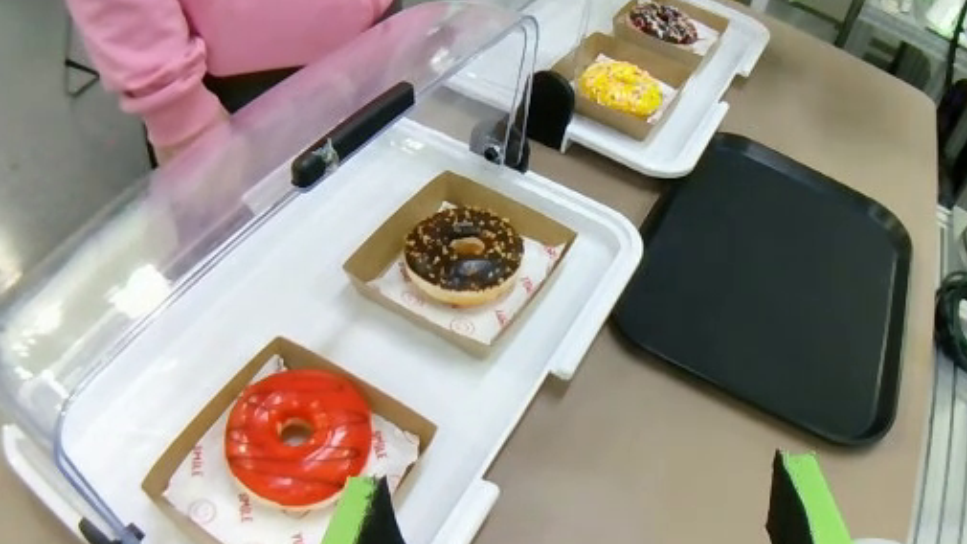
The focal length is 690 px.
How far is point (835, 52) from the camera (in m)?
1.01
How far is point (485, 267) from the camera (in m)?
0.53
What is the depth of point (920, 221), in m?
0.74
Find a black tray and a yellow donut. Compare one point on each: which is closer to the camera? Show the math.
Black tray: pixel (766, 290), depth ≈ 61.4 cm
Yellow donut: pixel (617, 85), depth ≈ 73.7 cm
Depths: 61.4 < 73.7
Closer: black tray
